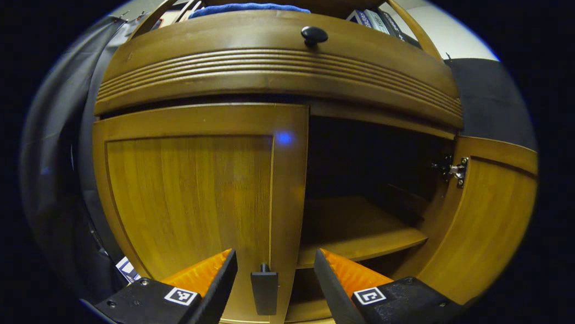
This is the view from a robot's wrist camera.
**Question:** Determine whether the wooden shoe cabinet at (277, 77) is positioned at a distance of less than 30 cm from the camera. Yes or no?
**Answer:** yes

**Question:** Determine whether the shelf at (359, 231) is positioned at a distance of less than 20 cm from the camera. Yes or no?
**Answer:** no

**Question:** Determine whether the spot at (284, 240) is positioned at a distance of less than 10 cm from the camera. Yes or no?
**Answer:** no

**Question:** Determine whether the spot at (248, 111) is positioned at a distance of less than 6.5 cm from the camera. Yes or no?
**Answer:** no

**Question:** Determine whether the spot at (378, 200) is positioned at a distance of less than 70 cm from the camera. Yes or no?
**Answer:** yes

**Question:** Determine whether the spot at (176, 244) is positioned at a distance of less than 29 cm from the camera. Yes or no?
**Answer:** yes

